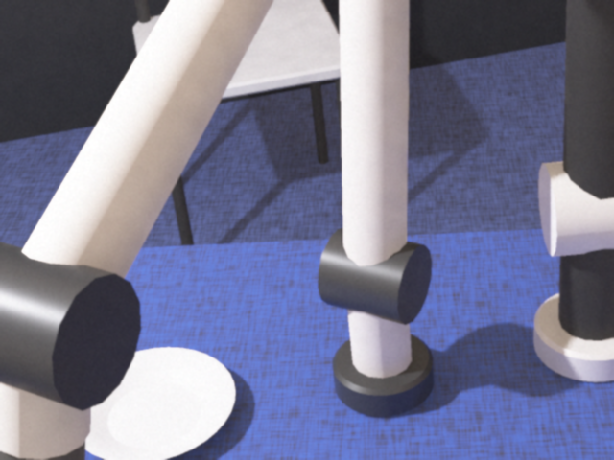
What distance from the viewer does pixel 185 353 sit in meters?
1.232

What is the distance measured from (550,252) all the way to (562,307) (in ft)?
0.246

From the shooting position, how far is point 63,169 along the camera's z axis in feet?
10.351

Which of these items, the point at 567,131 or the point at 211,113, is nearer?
the point at 211,113

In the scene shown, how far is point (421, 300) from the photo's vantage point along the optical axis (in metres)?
1.119

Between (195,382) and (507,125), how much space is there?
2056 millimetres

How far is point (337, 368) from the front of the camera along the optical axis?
1166 millimetres

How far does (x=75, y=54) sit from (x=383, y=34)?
2.355m

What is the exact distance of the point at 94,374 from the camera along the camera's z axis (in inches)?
25.30

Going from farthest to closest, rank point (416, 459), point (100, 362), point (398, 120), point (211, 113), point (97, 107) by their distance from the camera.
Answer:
point (97, 107) > point (416, 459) > point (398, 120) > point (211, 113) > point (100, 362)

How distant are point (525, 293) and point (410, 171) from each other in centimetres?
170.1

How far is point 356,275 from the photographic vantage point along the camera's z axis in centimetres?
108.3

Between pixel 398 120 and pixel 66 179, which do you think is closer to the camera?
pixel 66 179

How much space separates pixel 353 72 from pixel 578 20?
191 mm

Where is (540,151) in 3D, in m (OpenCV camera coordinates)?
(0.585, -0.196, 2.991)

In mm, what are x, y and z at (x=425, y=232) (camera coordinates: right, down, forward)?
(273, 6, 2750)

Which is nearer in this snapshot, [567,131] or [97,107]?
[567,131]

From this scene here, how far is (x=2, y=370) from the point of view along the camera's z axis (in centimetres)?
63.1

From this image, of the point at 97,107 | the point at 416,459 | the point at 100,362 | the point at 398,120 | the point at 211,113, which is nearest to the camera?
the point at 100,362

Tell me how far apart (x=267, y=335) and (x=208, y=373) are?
0.092 meters

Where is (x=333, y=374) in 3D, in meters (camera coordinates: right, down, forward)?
(0.026, 0.142, 1.177)

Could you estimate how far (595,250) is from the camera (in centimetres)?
110.2

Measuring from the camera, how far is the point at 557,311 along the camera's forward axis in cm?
120.4
